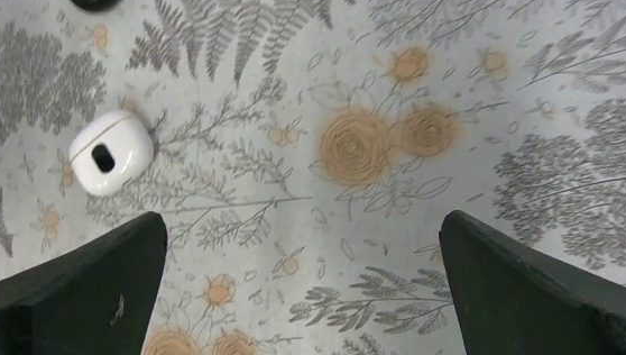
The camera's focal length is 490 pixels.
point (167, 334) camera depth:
301 mm.
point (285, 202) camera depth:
287 mm.
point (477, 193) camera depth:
261 mm.
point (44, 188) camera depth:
331 mm.
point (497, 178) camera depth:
258 mm.
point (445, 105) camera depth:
267 mm.
